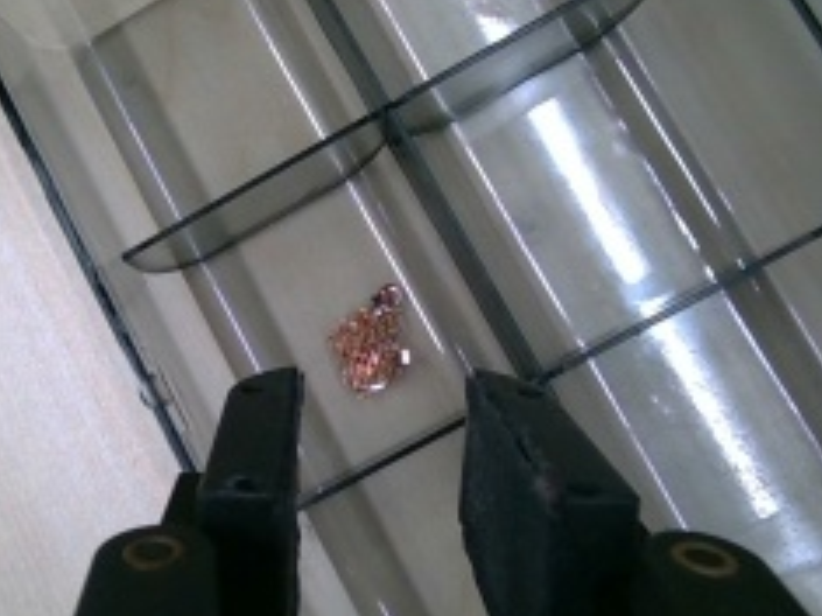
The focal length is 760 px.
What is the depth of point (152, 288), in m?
0.175
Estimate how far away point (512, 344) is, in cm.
16.3
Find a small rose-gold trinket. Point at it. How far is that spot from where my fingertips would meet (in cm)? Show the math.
Where the fingertips would meet: at (366, 418), depth ≈ 11.2 cm
Small rose-gold trinket: at (372, 337), depth ≈ 16.6 cm
Forward = object depth − fingertip depth = 16.6 − 11.2 = 5.4 cm
Right of the fingertips ≈ 0.6 cm
Down from the fingertips ≈ -1.4 cm
Straight-line distance = √(forward² + right² + down²) = √(5.4² + 0.6² + (-1.4)²) = 5.6 cm
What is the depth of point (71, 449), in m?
0.176
